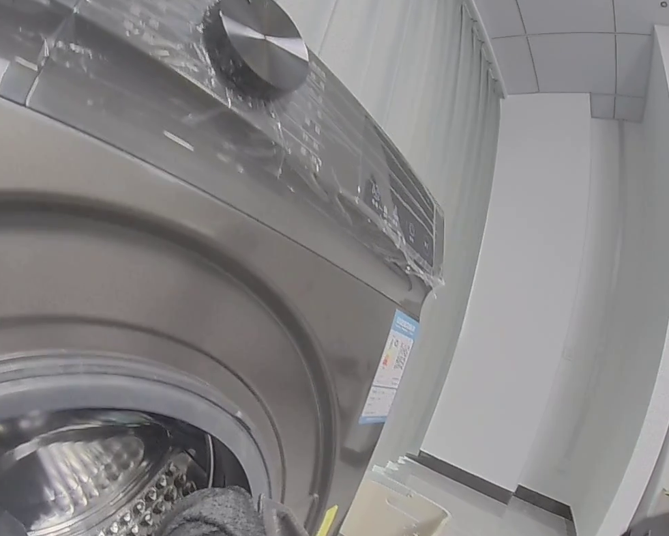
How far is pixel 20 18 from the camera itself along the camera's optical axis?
79mm

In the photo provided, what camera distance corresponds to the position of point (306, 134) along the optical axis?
197mm

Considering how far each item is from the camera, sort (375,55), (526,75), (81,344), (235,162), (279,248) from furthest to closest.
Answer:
(526,75) > (375,55) > (279,248) > (235,162) > (81,344)

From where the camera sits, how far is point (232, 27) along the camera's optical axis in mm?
138

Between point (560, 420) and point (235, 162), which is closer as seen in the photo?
point (235, 162)

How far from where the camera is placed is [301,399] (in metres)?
0.249

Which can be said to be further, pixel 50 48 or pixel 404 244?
pixel 404 244

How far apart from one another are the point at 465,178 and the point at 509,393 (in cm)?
134.8

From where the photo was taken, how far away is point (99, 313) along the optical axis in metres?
0.133

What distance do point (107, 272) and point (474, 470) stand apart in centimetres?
259.1

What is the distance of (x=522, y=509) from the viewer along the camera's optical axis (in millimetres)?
1904

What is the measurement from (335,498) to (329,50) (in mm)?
1146

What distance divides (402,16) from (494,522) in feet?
8.040

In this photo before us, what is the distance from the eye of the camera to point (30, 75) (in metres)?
0.088

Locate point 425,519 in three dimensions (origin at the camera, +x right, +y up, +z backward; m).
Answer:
(0.254, -0.598, -0.753)

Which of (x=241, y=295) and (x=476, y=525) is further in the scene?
(x=476, y=525)

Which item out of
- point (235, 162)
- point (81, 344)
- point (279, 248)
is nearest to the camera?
point (81, 344)

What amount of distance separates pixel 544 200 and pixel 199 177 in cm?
278.9

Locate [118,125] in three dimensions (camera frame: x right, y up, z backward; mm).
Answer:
(-81, 59, -119)

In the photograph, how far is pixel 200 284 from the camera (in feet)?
0.562

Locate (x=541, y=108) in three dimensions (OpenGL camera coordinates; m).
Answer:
(1.667, 1.260, -2.622)

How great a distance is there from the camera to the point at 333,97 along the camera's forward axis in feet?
0.739

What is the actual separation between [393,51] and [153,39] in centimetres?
147.4
